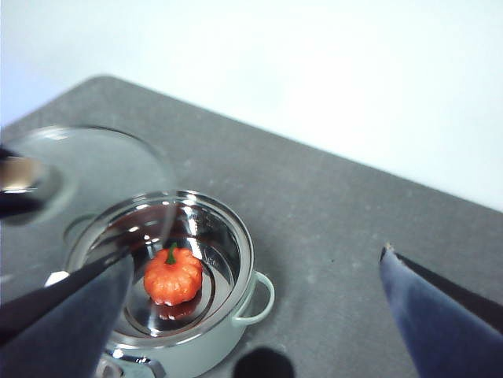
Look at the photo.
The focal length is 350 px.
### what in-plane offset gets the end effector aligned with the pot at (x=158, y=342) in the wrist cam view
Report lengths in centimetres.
left: 10.7, down: 22.3

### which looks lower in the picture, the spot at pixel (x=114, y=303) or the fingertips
the spot at pixel (x=114, y=303)

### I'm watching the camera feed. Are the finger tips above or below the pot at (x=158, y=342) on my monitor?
above

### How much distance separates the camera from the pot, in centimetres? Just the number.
38.6

